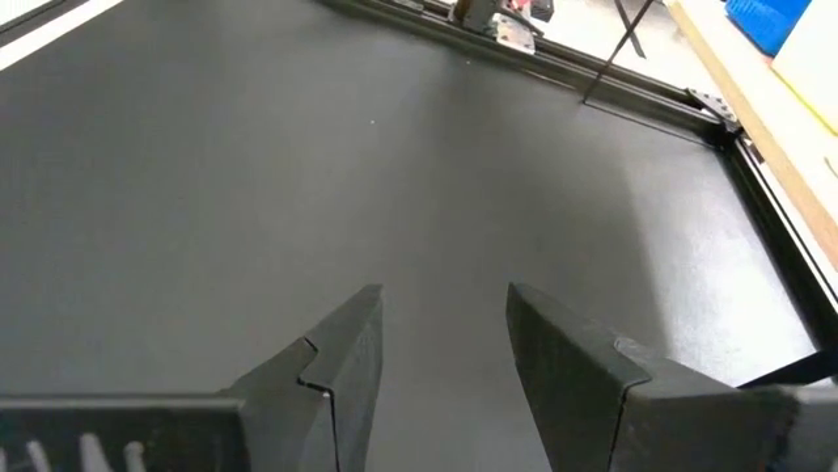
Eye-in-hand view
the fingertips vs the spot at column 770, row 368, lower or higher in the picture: Higher.
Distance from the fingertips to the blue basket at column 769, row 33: 0.403 meters.
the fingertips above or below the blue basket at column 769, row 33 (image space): Below.
